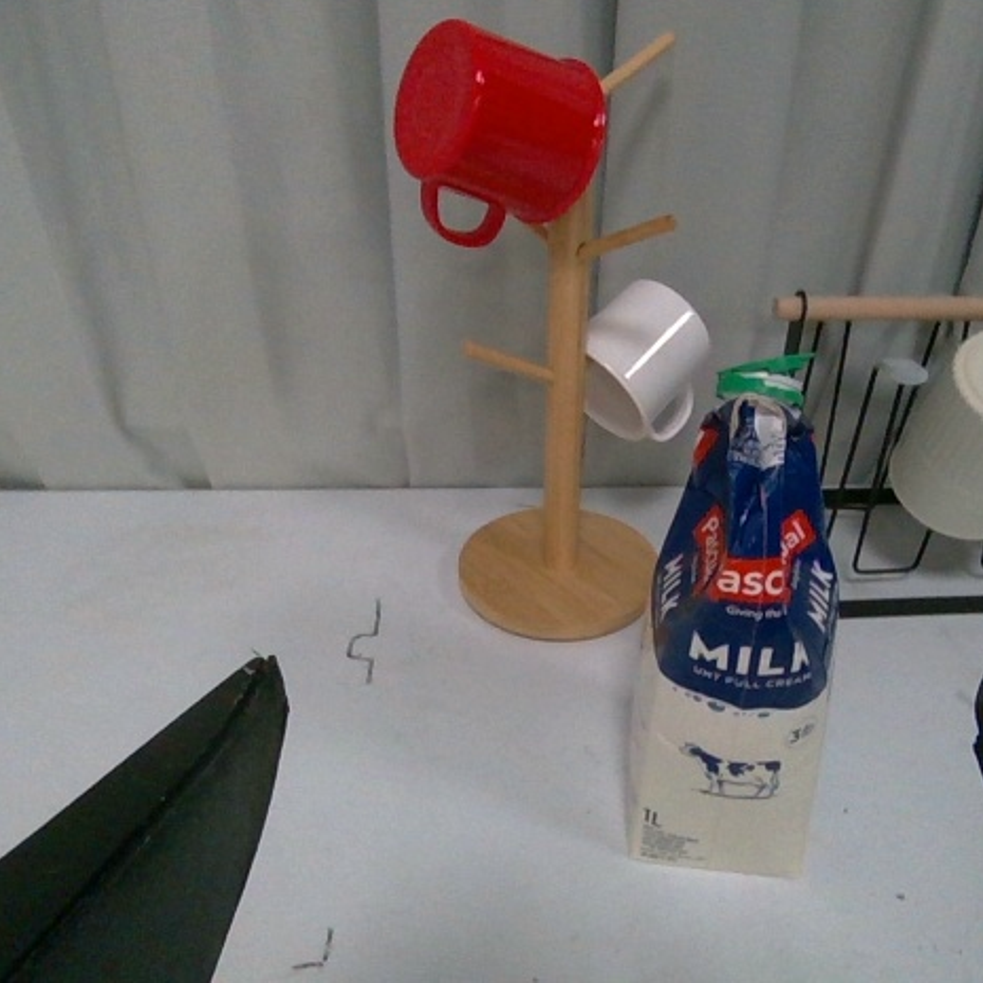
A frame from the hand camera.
Question: In standard pixel coordinates, does the green cap near 772,379 have a larger x-coordinate than the cup?
Answer: yes

Question: Which one, the green cap near 772,379 or the cup, is not the rightmost of the two?
Answer: the cup

